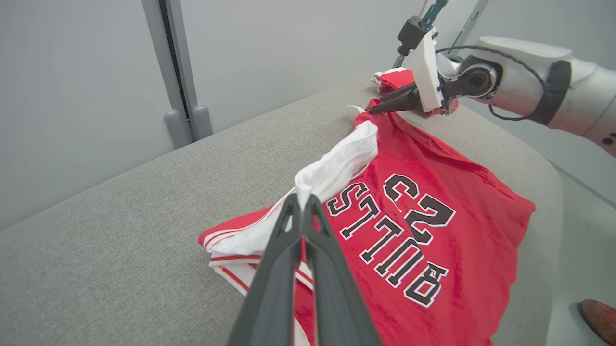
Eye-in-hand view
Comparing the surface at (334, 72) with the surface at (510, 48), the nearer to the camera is the surface at (510, 48).
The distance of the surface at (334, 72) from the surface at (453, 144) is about 0.571 m.
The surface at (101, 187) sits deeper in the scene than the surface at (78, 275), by 0.077 m.
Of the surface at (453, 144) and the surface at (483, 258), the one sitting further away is the surface at (453, 144).
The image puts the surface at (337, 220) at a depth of 0.275 m.
